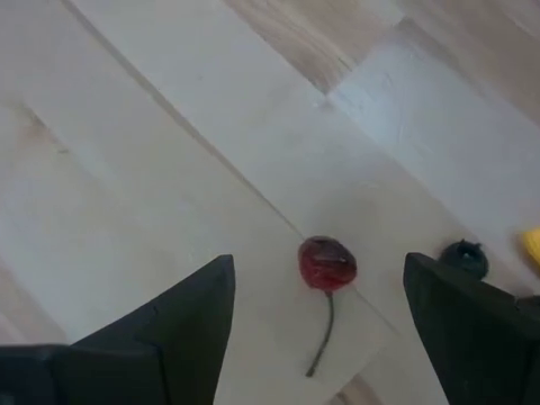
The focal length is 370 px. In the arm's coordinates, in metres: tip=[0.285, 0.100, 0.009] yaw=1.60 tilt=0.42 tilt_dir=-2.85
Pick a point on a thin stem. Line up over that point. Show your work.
Thin stem: at (331, 299)
Where the gripper would land: (321, 264)
Error right in the picture ≈ 0.004 m
Error up in the picture ≈ -0.015 m
Picture right, in the arm's axes = (cos(yaw), sin(yaw)) = (cos(1.60), sin(1.60)) = (-0.029, 1.000)
Picture up, in the arm's axes = (-sin(yaw), cos(yaw)) = (-1.000, -0.029)
Move = error right × picture right + error up × picture up = 0.004 × (-0.029, 1.000) + (-0.015) × (-1.000, -0.029) = (0.015, 0.004) m
Target = tip + move = (0.285, 0.100) + (0.015, 0.004) = (0.300, 0.104) m
Length of the move = √(0.015² + 0.004²) = 0.016 m
Lined up before moving (within 0.02 m)? 0.016 < 0.02, so yes
